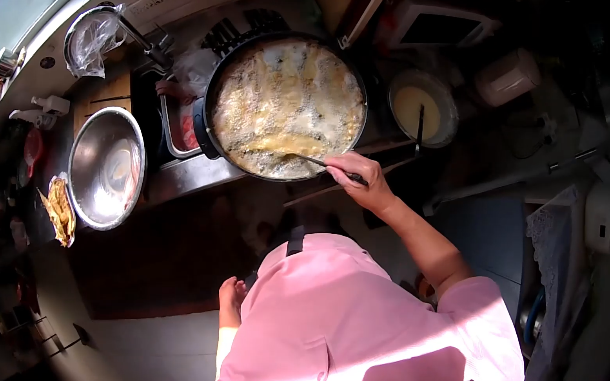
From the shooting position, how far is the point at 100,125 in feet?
1.933

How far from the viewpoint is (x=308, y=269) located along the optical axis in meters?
0.362

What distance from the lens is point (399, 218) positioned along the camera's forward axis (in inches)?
15.23

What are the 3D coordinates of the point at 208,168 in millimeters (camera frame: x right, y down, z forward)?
(-266, -62, 629)

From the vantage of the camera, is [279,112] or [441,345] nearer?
[441,345]

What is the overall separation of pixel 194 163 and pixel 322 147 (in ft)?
1.192

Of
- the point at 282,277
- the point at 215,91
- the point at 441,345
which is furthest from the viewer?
the point at 215,91

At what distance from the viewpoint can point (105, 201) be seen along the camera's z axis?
58.2 cm

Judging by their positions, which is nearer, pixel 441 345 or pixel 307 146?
pixel 441 345

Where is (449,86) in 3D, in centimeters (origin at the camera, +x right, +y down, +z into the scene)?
(45.4, -32.1, 59.9)

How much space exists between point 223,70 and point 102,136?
49.9 centimetres

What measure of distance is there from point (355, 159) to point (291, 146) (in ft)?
0.645

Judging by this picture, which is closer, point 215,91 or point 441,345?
point 441,345

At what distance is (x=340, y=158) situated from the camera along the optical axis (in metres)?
0.402

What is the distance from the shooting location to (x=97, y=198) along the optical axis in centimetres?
56.8

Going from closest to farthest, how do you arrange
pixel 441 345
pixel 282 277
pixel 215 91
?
pixel 441 345
pixel 282 277
pixel 215 91

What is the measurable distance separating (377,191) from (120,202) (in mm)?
734

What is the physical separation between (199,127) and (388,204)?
0.450 metres

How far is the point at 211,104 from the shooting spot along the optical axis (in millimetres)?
539

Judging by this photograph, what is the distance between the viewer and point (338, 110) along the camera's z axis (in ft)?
1.808

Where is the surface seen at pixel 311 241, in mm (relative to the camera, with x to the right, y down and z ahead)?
(14, 104, 485)

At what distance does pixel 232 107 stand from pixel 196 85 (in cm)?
21.1

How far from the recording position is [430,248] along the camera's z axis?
36.4cm
